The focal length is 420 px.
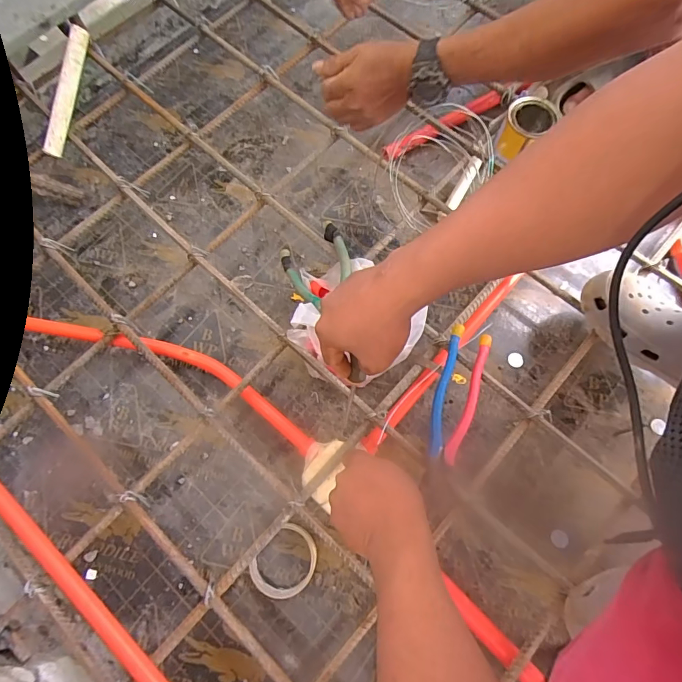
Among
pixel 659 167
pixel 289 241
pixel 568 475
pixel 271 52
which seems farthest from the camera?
pixel 271 52

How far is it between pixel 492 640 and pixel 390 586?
27.0 centimetres

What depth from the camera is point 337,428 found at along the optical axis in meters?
0.617

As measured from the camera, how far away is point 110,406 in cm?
63.5

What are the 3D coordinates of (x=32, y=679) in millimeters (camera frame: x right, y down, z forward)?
(-352, 385, 475)

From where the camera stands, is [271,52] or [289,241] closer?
[289,241]

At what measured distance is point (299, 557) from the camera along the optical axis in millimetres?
566

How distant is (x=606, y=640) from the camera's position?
206 mm

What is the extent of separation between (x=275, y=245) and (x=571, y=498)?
1.982ft

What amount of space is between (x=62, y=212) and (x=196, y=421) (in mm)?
461

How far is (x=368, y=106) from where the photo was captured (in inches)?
22.07

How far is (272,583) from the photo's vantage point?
1.821 feet

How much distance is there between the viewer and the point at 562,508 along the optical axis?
583mm

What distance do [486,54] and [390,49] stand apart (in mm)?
130

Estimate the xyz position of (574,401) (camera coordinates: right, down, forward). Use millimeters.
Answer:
(351, 90, 626)

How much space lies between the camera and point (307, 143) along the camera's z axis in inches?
30.94

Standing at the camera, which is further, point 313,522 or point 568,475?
point 568,475

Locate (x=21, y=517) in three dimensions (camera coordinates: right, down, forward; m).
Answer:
(-0.399, 0.220, 0.521)

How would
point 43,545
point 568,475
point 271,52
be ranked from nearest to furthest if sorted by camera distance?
point 43,545
point 568,475
point 271,52

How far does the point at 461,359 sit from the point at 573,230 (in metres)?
0.308

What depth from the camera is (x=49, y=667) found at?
19.37 inches

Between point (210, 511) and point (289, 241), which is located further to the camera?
point (289, 241)

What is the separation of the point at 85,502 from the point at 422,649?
52.5 centimetres
